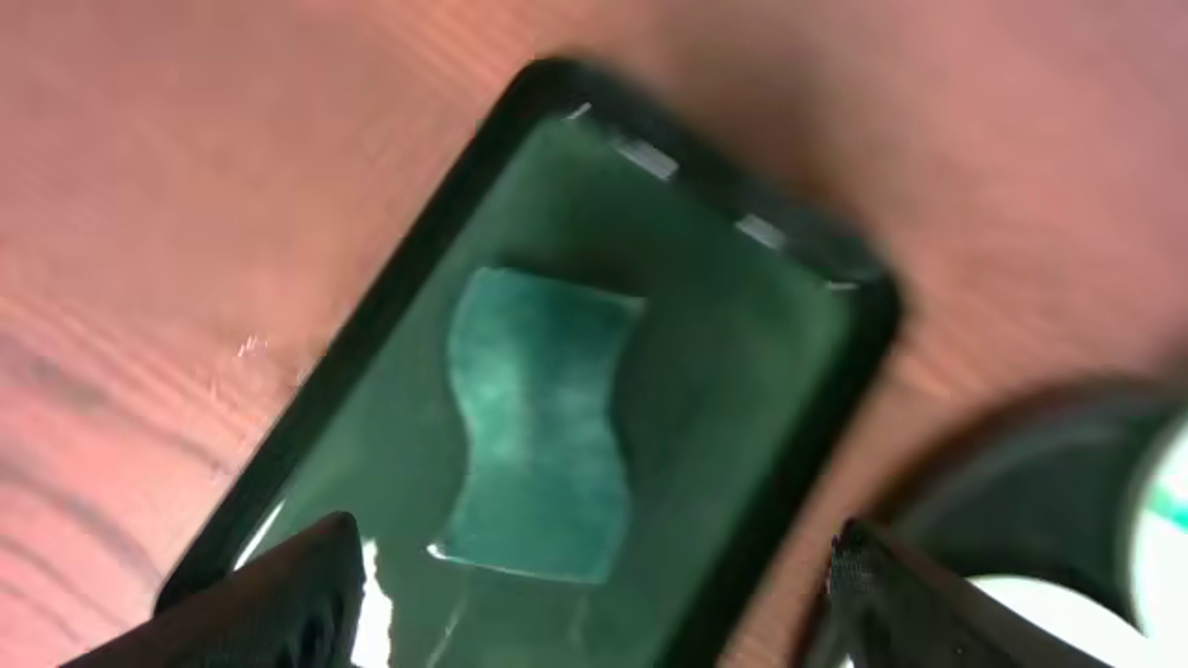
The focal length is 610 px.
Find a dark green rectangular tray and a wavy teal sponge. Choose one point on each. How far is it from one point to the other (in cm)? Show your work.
Dark green rectangular tray: at (761, 372), depth ≈ 26.7 cm
Wavy teal sponge: at (539, 436), depth ≈ 25.6 cm
Gap in the image plane ≈ 10.1 cm
Depth gap = 26.7 − 25.6 = 1.1 cm
Total distance = √(gap in the image plane² + depth gap²) = √(10.1² + 1.1²) = 10.2 cm
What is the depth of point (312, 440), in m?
0.243
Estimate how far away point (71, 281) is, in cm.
24.2
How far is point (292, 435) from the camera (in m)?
0.228
